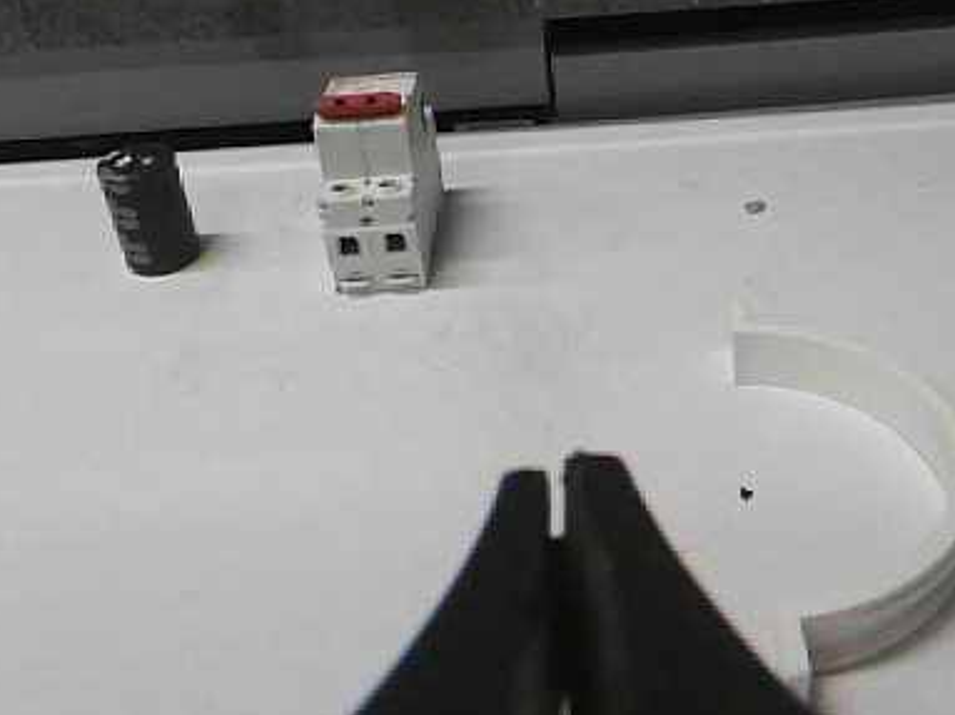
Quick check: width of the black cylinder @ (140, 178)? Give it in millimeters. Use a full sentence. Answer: The span of the black cylinder @ (140, 178) from edge to edge is 28 millimeters.
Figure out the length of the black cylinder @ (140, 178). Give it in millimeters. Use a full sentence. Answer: The actual length of the black cylinder @ (140, 178) is close to 51 millimeters.
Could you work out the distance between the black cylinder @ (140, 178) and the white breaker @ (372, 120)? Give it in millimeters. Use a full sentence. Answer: The Euclidean distance from the black cylinder @ (140, 178) to the white breaker @ (372, 120) measures 98 millimeters.
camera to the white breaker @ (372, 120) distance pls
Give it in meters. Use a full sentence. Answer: The z-distance from the camera to the white breaker @ (372, 120) is 0.451 meters.
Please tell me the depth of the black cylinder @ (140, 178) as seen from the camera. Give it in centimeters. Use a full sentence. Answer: The estimated depth of the black cylinder @ (140, 178) from the camera is 47.5 centimeters.
